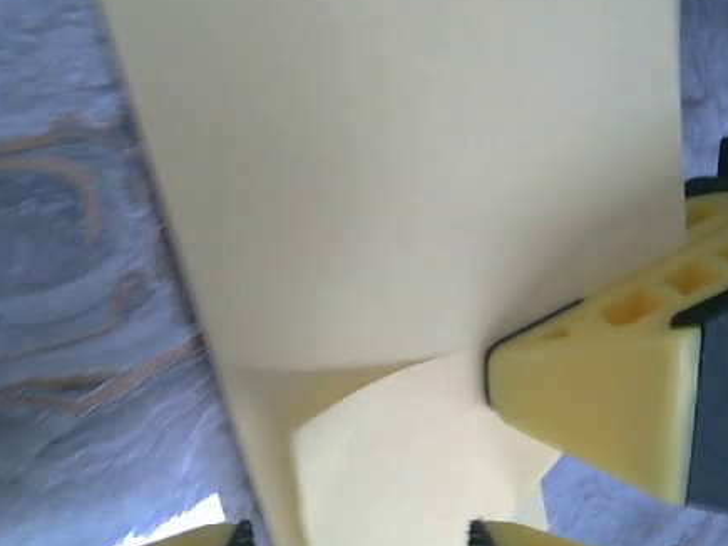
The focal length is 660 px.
Compared to point x=671, y=399, how much farther from the lens is point x=357, y=303? (Unit: mm) Answer: 25 mm
please estimate depth for point x=658, y=154
(Unit: mm) Answer: 138 mm
What is the depth value of point x=343, y=128? (Unit: mm) Answer: 130 mm
What's the z-distance of point x=116, y=335 from the camera? (Unit: mm) Answer: 113 mm
